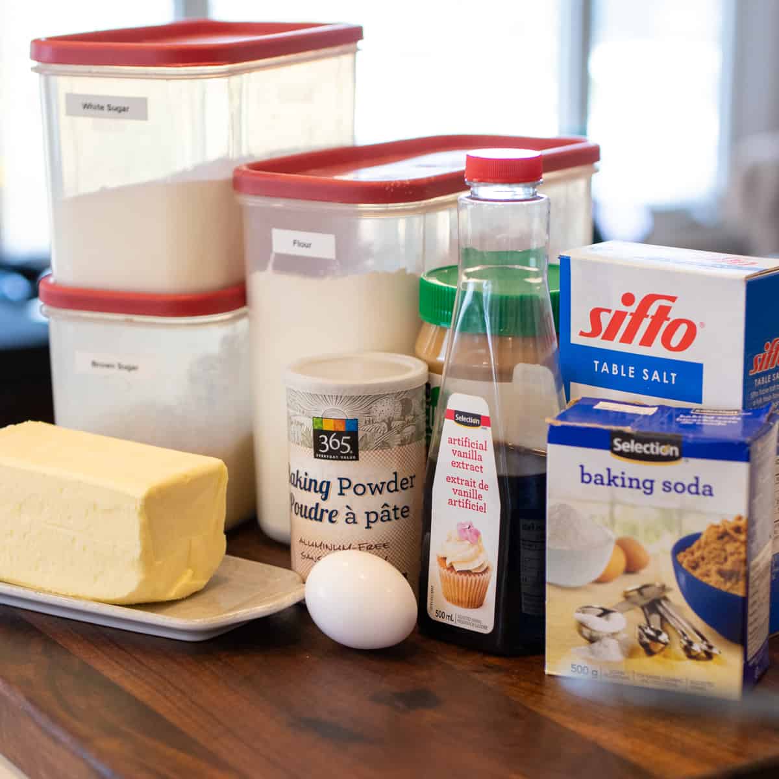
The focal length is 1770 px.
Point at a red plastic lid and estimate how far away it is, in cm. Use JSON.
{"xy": [395, 167], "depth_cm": 107.3}
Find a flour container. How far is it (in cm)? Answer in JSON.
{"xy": [361, 257], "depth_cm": 100.1}
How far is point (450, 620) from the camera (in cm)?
92.6
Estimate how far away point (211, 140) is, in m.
1.053
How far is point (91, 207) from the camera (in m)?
1.073
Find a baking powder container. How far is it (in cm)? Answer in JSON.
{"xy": [357, 457], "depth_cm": 94.5}
